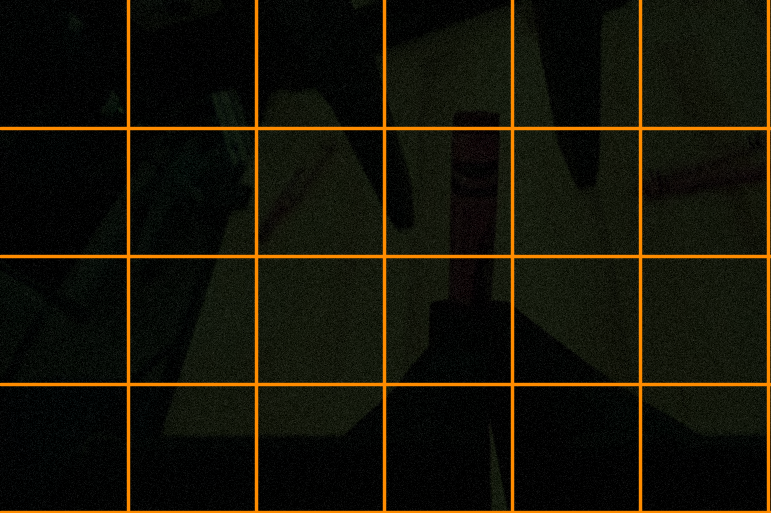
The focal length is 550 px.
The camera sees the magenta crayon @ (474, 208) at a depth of 4 inches.
